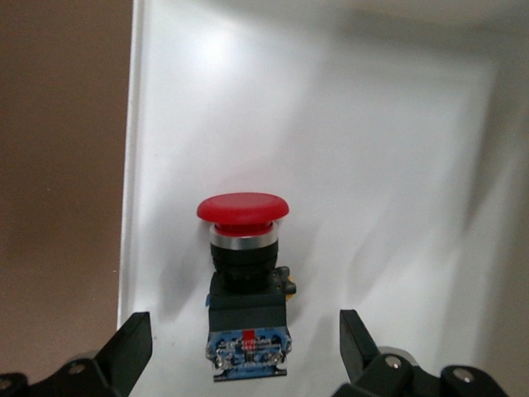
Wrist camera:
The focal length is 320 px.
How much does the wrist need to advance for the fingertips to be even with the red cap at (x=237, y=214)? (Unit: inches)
About 1.1 in
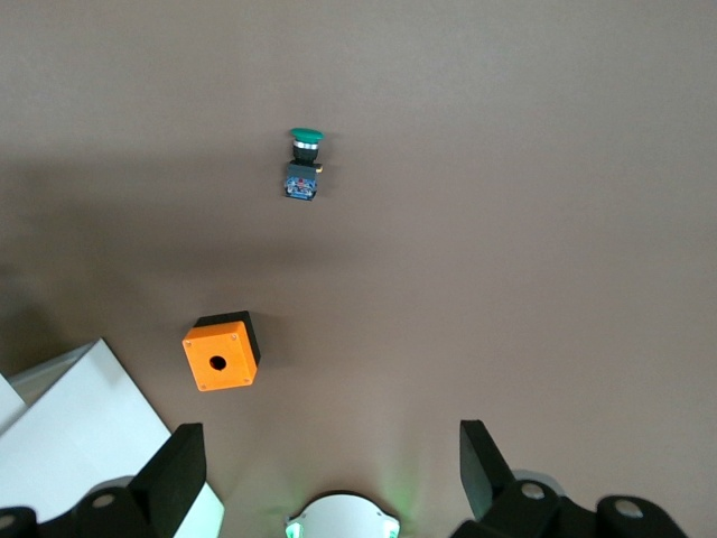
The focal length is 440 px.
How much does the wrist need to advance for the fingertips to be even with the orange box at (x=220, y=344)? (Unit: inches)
About 14.6 in
